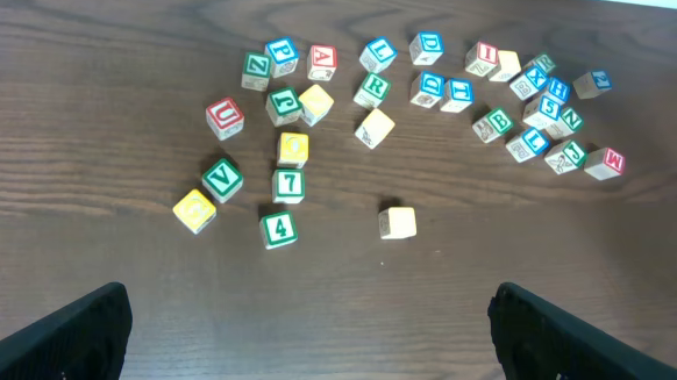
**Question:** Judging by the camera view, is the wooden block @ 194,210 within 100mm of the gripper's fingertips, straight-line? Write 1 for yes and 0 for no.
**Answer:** 0

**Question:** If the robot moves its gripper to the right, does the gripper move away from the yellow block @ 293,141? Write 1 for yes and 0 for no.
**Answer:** 1

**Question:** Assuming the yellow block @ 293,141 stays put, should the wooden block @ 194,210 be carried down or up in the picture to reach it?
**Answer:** up

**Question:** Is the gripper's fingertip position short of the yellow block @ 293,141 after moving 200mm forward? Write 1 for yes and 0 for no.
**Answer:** 1

